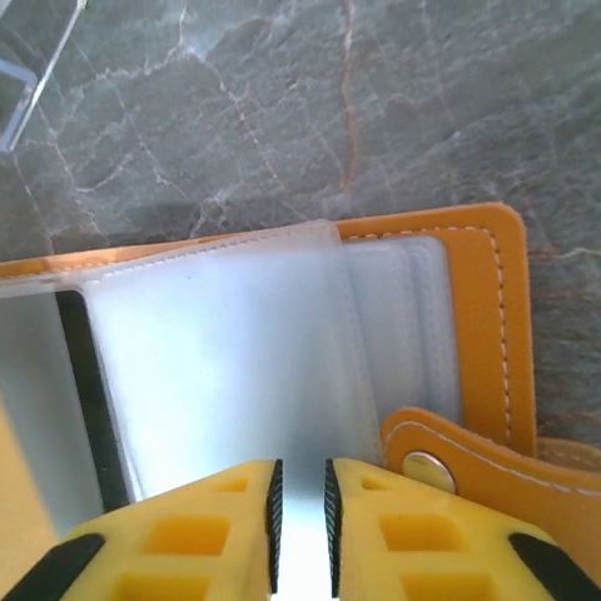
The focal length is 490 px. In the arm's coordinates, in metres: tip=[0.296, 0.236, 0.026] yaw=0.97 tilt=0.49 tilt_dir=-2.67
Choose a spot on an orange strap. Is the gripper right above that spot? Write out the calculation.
Orange strap: pixel (523, 482)
Spot straight below the gripper: (305, 480)
Error right in the image ≈ 0.038 m
Error up in the image ≈ 0.014 m
Image right, in the arm's axes = (cos(yaw), sin(yaw)) = (cos(0.97), sin(0.97)) = (0.565, 0.825)
Image up, in the arm's axes = (-sin(yaw), cos(yaw)) = (-0.825, 0.565)
Move = error right × image right + error up × image up = 0.038 × (0.565, 0.825) + 0.014 × (-0.825, 0.565) = (0.010, 0.039) m
New position = tip + move = (0.296, 0.236) + (0.010, 0.039) = (0.306, 0.275) m
Length of the move = √(0.010² + 0.039²) = 0.040 m
Lined up (within 0.02 m)? 0.040 ≥ 0.02, so no
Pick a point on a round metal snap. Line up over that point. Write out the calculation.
Round metal snap: pixel (435, 470)
Spot straight below the gripper: (305, 480)
Error right in the image ≈ 0.025 m
Error up in the image ≈ 0.011 m
Image right, in the arm's axes = (cos(yaw), sin(yaw)) = (cos(0.97), sin(0.97)) = (0.565, 0.825)
Image up, in the arm's axes = (-sin(yaw), cos(yaw)) = (-0.825, 0.565)
Move = error right × image right + error up × image up = 0.025 × (0.565, 0.825) + 0.011 × (-0.825, 0.565) = (0.005, 0.027) m
New position = tip + move = (0.296, 0.236) + (0.005, 0.027) = (0.301, 0.263) m
Length of the move = √(0.005² + 0.027²) = 0.027 m
Lined up before the move (within 0.02 m)? 0.027 ≥ 0.02, so no
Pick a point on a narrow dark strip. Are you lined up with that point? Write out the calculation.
Narrow dark strip: pixel (87, 401)
Spot straight below the gripper: (305, 480)
Error right in the image ≈ -0.054 m
Error up in the image ≈ 0.007 m
Image right, in the arm's axes = (cos(yaw), sin(yaw)) = (cos(0.97), sin(0.97)) = (0.565, 0.825)
Image up, in the arm's axes = (-sin(yaw), cos(yaw)) = (-0.825, 0.565)
Move = error right × image right + error up × image up = -0.054 × (0.565, 0.825) + 0.007 × (-0.825, 0.565) = (-0.036, -0.041) m
New position = tip + move = (0.296, 0.236) + (-0.036, -0.041) = (0.260, 0.195) m
Length of the move = √((-0.036)² + (-0.041)²) = 0.055 m
Lined up (within 0.02 m)? 0.055 ≥ 0.02, so no
